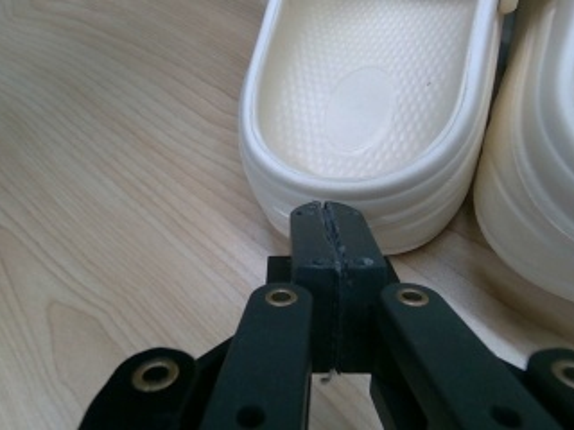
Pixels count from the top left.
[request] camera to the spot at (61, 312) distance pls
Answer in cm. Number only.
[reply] 15.8
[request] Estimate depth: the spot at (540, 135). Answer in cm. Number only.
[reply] 10.6
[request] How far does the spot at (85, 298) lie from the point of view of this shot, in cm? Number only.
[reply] 16.0
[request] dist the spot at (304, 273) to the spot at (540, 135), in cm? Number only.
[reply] 8.0
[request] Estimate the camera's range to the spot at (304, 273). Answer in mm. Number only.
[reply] 78
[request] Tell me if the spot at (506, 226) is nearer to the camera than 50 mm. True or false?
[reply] False
